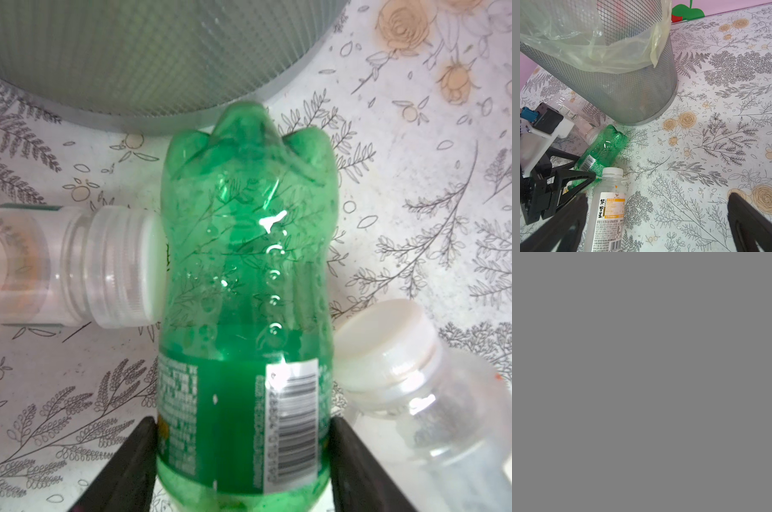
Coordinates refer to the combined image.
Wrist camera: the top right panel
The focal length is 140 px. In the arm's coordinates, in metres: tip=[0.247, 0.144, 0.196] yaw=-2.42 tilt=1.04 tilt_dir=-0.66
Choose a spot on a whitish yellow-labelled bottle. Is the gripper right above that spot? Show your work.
Whitish yellow-labelled bottle: pixel (610, 208)
Where the gripper would land: (689, 208)
Error right in the picture ≈ -0.121 m
Error up in the picture ≈ 0.002 m
Picture right, in the arm's axes = (cos(yaw), sin(yaw)) = (cos(-2.42), sin(-2.42)) = (-0.751, -0.661)
Picture up, in the arm's axes = (-sin(yaw), cos(yaw)) = (0.661, -0.751)
Move = error right × picture right + error up × picture up = -0.121 × (-0.751, -0.661) + 0.002 × (0.661, -0.751) = (0.092, 0.078) m
Target = tip + move = (0.247, 0.144) + (0.092, 0.078) = (0.339, 0.222) m
Length of the move = √(0.092² + 0.078²) = 0.121 m
Lined up (within 0.02 m)? 0.121 ≥ 0.02, so no
